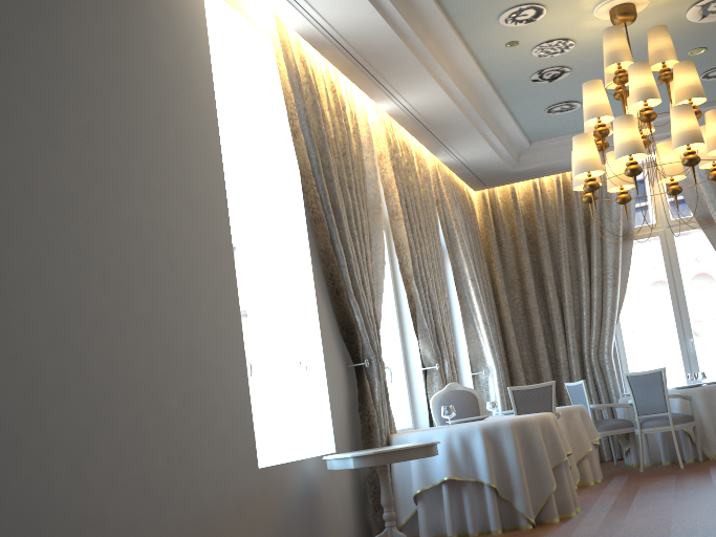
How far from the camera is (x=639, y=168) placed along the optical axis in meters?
7.48

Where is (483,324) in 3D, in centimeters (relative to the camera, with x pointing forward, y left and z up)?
(1189, -162, -72)

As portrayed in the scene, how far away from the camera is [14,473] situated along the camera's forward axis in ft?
12.5

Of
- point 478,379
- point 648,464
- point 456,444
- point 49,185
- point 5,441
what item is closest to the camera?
point 5,441

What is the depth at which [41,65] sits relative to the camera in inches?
177

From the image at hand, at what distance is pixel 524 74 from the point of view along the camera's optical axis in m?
9.78

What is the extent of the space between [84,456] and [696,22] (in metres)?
7.31

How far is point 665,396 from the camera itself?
10183mm

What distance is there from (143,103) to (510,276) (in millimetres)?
8899

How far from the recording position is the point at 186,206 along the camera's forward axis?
5.60m

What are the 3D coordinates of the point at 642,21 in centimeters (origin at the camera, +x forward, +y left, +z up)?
(877, -269, 234)

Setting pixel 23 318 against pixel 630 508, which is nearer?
pixel 23 318

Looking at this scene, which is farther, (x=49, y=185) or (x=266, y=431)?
(x=266, y=431)

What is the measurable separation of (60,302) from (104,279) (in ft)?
1.29

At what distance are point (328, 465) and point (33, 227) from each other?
304cm

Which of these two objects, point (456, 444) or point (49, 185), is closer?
point (49, 185)

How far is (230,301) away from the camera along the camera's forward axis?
19.4ft

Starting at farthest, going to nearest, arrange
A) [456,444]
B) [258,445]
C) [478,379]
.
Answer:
[258,445] > [478,379] > [456,444]

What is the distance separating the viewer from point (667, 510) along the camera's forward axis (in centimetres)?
692

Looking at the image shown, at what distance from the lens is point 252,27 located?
721cm

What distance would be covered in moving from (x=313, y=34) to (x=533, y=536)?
420 cm

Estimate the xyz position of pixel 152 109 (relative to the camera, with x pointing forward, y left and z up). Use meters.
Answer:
(5.43, 1.19, 0.92)

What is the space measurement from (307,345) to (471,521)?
1.84 meters
